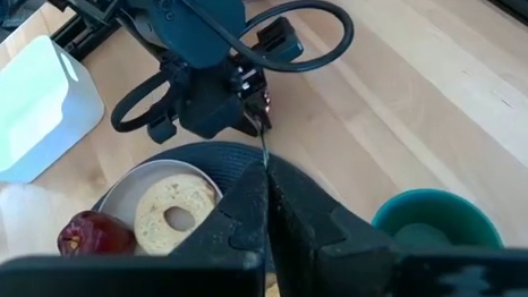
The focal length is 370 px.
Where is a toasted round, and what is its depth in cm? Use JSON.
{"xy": [185, 192], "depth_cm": 42.7}
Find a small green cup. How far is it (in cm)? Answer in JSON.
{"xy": [429, 218], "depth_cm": 30.0}
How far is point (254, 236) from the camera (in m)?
0.062
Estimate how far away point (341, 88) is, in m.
0.411
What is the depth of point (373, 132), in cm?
38.2
